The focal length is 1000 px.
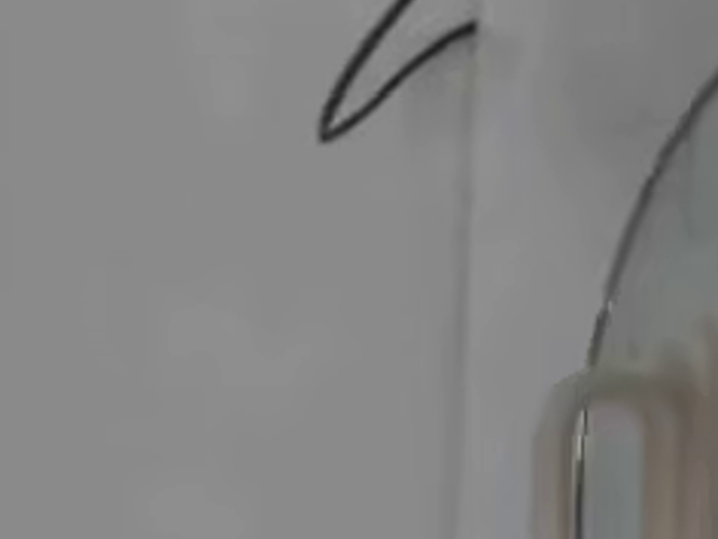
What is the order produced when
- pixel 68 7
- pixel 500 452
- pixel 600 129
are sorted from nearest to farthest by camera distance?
pixel 600 129, pixel 500 452, pixel 68 7

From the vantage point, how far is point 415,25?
0.663 metres

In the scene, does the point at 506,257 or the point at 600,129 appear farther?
the point at 506,257

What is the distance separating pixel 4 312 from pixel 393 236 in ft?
0.814

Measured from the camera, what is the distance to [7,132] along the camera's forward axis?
0.612 metres

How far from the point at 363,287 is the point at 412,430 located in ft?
0.316

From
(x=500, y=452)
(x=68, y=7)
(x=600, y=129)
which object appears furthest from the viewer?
(x=68, y=7)

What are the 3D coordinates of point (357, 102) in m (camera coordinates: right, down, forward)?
(-0.002, -0.105, 0.652)

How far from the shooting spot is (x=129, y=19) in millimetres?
632

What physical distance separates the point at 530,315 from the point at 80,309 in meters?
0.278

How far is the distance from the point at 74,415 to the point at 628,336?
0.366 m

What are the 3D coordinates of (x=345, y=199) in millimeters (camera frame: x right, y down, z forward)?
(-10, -43, 645)

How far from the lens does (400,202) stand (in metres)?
0.650

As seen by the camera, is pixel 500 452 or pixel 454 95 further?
pixel 454 95

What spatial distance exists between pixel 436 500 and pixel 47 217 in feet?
0.993

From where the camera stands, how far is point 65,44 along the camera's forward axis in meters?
0.623

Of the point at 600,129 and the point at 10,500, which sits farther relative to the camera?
the point at 10,500

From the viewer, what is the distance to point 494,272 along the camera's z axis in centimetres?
58.4

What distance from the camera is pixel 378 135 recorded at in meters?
0.652

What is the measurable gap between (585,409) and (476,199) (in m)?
0.371

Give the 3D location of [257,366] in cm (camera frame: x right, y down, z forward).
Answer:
(-6.5, 6.2, 62.9)

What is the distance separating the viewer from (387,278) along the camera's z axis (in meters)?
0.644

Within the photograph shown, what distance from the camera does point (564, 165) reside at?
474 millimetres
